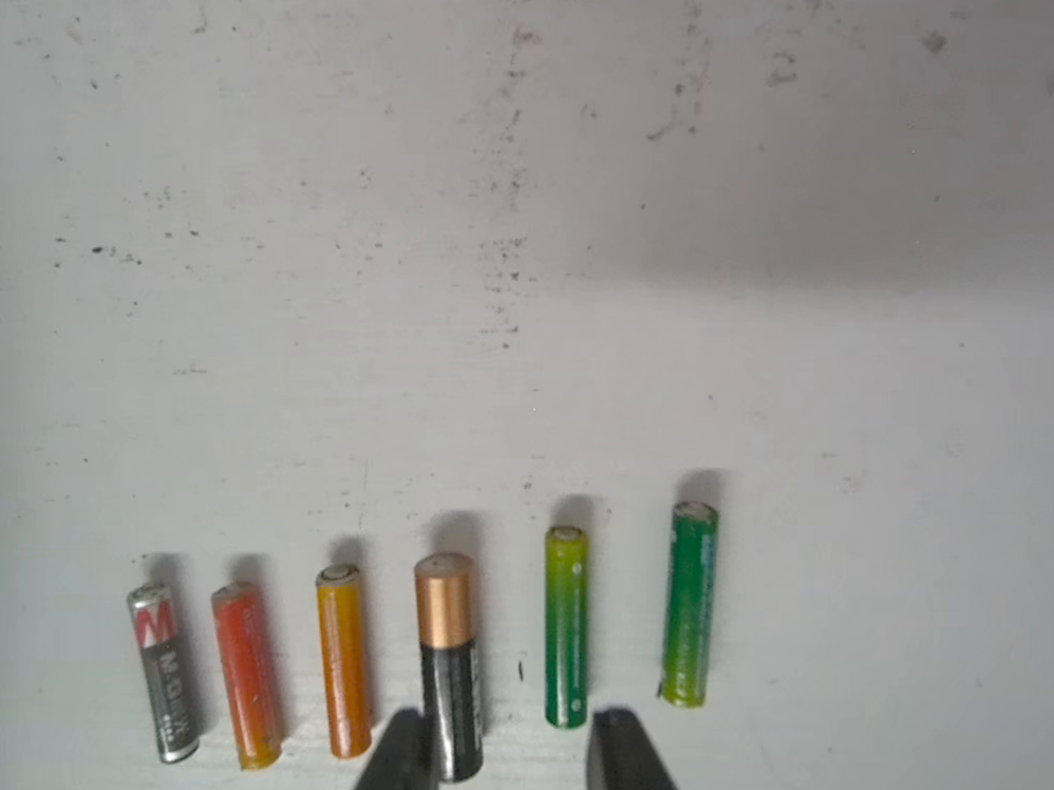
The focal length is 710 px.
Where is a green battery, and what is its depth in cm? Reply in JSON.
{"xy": [694, 522], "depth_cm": 15.8}
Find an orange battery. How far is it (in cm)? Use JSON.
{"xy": [236, 601], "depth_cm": 17.5}
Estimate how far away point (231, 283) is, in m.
0.175
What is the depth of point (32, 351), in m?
0.184
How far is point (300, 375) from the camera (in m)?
0.175
